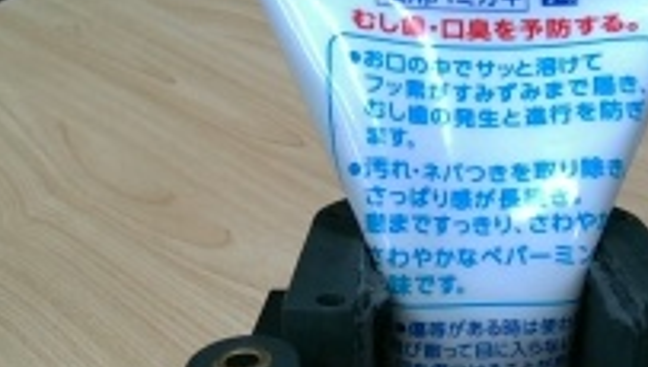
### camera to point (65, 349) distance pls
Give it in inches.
10.9 inches.

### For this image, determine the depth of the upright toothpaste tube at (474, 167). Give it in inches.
3.2 inches.

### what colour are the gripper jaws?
the gripper jaws are black.

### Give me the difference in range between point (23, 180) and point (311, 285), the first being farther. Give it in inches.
10.9 inches.

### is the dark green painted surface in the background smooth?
the background surface isn't dark green, it's a pale wood grain.

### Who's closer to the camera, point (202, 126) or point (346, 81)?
Point (346, 81).

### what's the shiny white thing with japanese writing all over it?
it's a tube of toothpaste.

